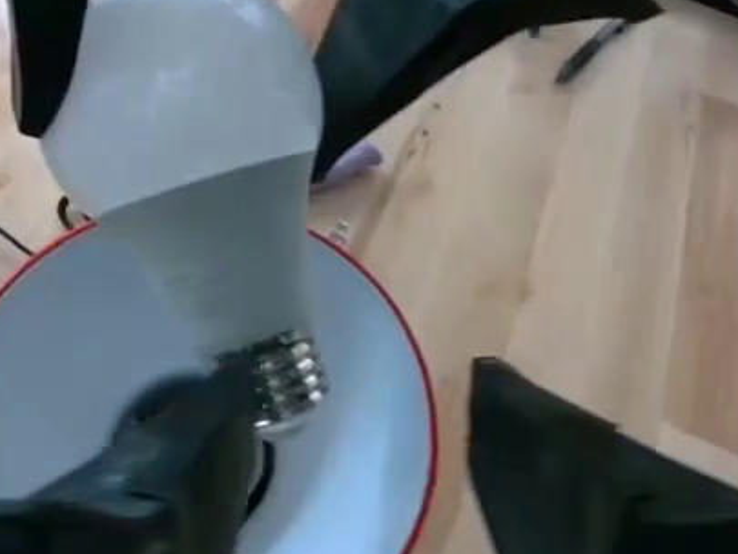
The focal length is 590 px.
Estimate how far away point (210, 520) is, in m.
0.073
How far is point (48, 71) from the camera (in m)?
0.100
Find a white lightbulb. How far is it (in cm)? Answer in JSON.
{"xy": [183, 135], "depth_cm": 11.0}
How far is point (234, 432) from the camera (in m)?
0.084
